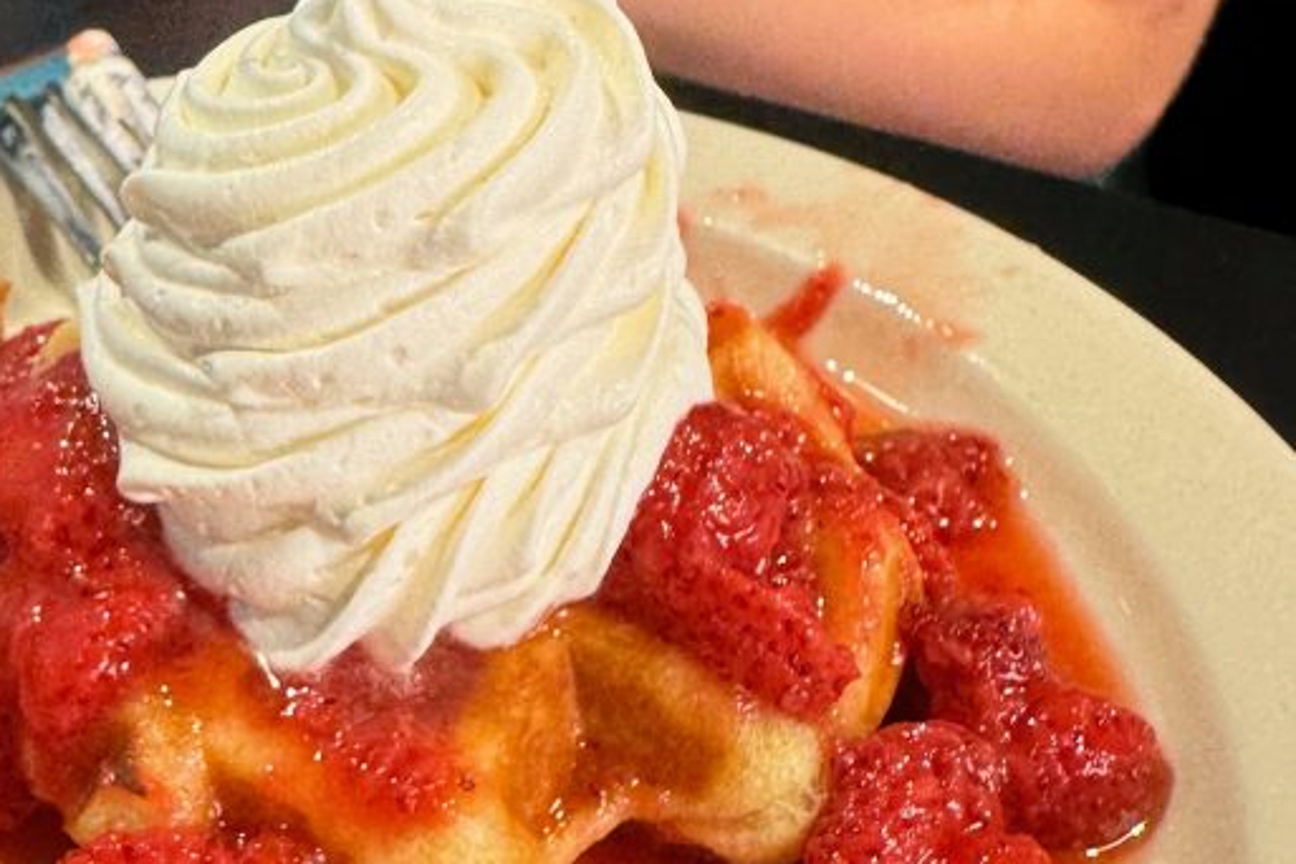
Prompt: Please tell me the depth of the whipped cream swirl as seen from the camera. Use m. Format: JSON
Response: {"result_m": 0.329}

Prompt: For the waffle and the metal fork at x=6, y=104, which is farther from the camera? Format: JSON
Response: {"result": "metal fork"}

